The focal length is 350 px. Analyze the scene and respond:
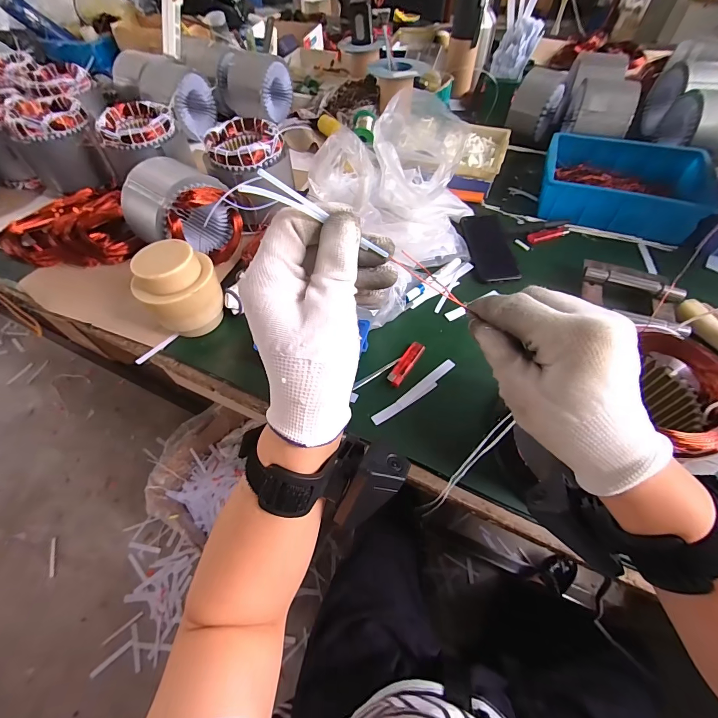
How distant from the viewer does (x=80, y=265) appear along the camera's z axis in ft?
2.252

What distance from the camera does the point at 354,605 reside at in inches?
21.70

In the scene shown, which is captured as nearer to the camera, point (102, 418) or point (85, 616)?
point (85, 616)

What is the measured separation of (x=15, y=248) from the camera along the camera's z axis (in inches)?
28.26

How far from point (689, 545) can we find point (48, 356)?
6.968 feet

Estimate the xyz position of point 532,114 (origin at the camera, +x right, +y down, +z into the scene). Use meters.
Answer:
(0.415, -0.585, 0.834)

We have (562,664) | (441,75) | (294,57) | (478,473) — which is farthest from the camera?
(294,57)

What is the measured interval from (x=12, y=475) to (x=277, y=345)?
5.538 feet

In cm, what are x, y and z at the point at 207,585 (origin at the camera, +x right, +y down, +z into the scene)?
(-10.4, 15.5, 24.2)

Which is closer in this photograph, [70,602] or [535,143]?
[535,143]

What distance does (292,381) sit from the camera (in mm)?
178

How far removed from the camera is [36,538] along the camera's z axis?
1152 mm

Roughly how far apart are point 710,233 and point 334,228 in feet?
2.676

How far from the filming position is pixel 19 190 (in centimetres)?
87.0

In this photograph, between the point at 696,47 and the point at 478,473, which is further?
the point at 696,47

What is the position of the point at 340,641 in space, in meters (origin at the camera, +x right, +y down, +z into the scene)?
(-0.026, 0.416, 0.520)

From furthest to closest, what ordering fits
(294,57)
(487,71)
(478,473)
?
(294,57)
(487,71)
(478,473)

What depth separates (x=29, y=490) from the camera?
4.051ft

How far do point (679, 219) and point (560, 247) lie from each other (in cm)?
21.8

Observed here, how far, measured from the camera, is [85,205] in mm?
733

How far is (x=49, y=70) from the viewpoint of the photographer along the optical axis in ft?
3.032

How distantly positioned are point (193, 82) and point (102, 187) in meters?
0.369

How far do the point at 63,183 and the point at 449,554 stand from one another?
142.2cm
